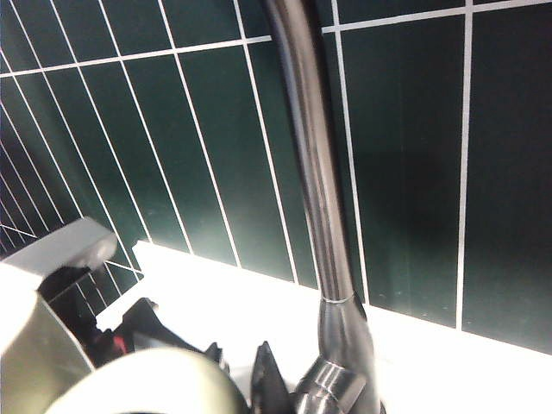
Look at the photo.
Range to the spot at pixel (108, 21)? Tell me briefly.
364mm, roughly.
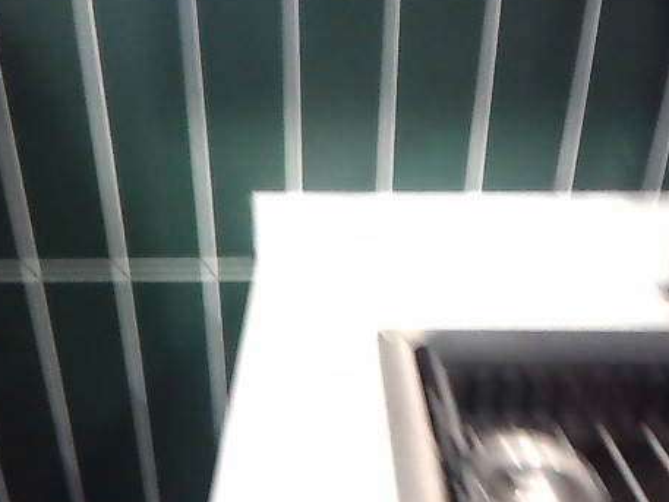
Range to the spot at pixel (132, 395)? Tell me briefly.
631mm, roughly.
